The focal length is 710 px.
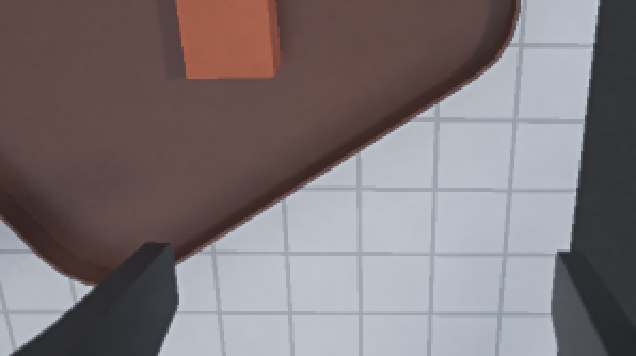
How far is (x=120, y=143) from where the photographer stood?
0.373 meters

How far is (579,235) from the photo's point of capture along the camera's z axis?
1.397 meters

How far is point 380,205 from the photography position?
377mm

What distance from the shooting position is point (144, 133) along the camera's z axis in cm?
36.9

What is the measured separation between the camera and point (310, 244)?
0.392m

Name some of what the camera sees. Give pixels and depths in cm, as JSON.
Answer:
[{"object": "tray", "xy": [82, 7], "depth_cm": 34.4}, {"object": "block", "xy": [227, 7], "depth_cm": 31.4}]
